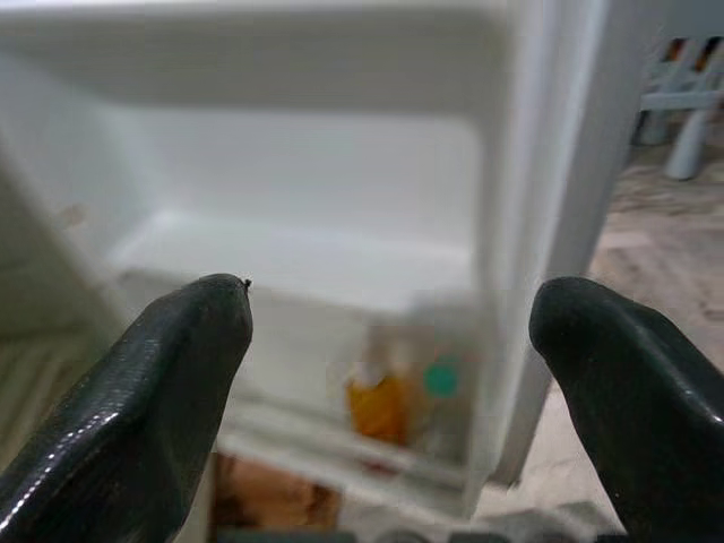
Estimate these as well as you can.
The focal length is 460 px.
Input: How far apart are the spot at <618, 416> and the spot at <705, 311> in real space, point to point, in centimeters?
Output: 123.6cm.
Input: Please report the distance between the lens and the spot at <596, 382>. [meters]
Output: 0.082m.
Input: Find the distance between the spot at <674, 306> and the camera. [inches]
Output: 42.2in.
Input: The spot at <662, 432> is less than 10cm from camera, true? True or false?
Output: True.
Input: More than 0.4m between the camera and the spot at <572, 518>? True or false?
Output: True.
